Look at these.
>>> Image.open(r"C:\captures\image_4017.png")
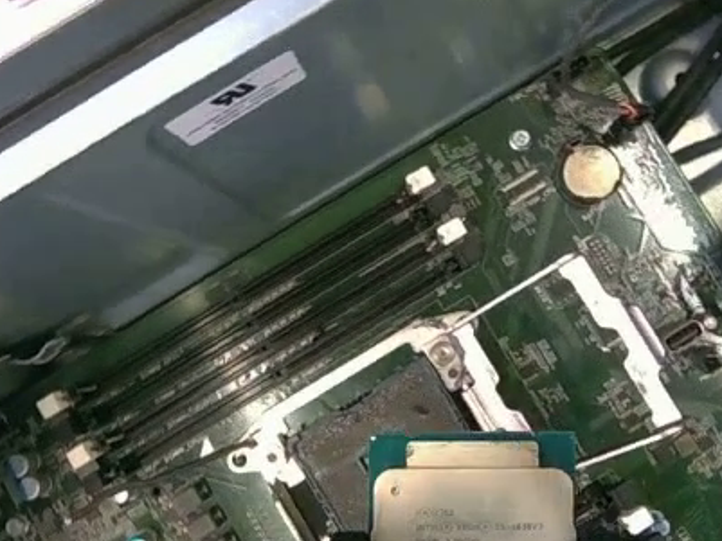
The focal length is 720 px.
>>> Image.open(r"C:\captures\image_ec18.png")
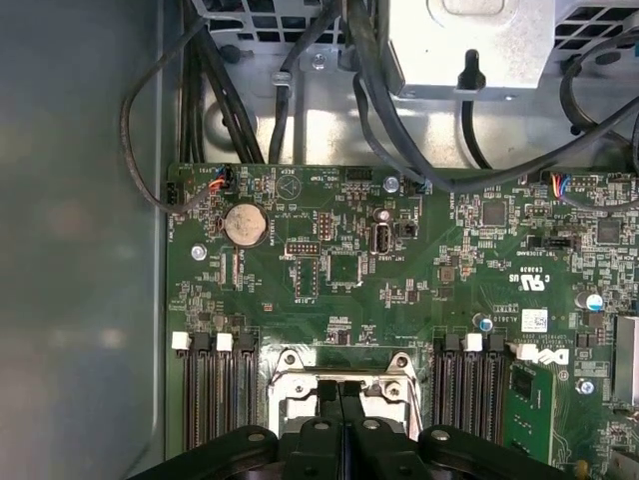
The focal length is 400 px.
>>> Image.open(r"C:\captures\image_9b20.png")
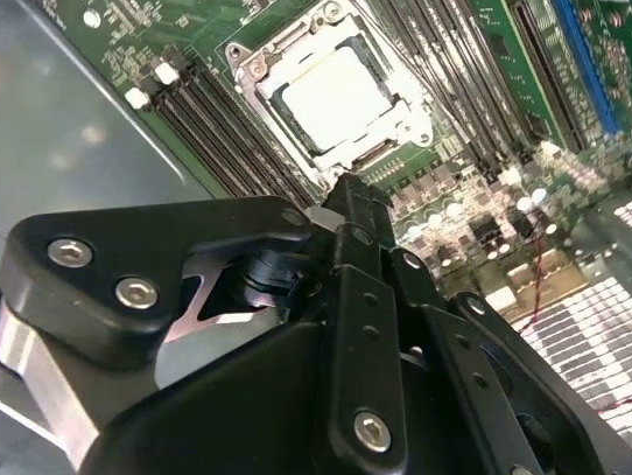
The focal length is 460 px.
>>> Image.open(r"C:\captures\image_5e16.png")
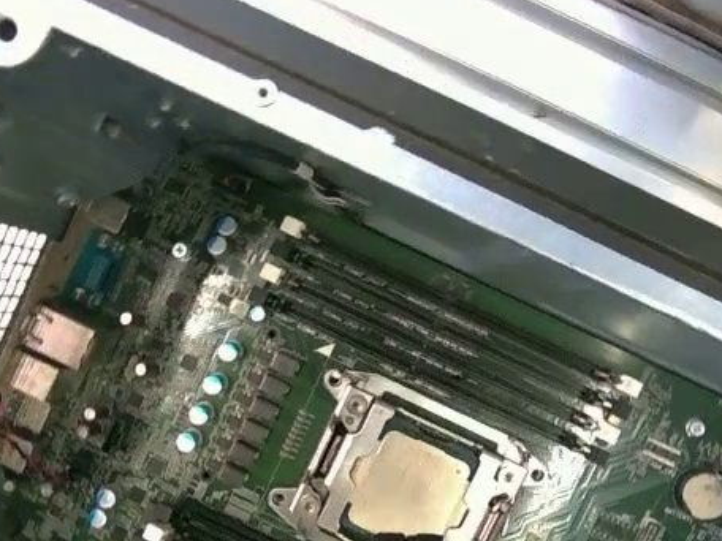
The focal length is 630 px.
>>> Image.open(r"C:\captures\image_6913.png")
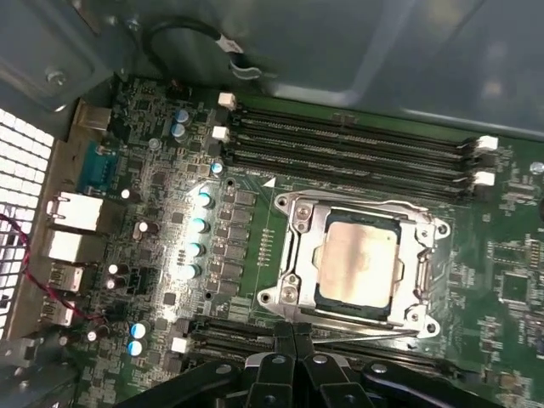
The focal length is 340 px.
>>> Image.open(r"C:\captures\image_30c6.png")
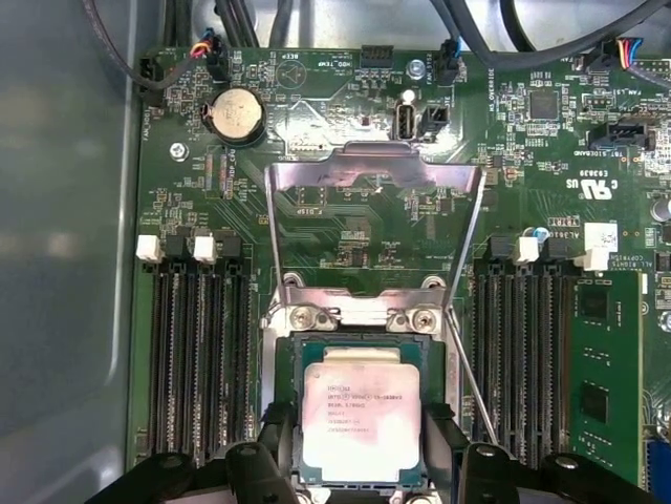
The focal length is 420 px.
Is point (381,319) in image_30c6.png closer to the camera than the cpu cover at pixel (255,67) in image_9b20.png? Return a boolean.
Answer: true
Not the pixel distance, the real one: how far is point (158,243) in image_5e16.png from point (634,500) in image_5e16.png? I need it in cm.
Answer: 22.8
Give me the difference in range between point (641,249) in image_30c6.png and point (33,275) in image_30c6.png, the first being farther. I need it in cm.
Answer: 4.9
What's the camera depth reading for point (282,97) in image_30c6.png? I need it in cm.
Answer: 16.8
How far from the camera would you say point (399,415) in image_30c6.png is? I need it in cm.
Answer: 15.2
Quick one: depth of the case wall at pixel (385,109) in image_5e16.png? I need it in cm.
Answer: 11.7
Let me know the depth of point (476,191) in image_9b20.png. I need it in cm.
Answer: 26.8
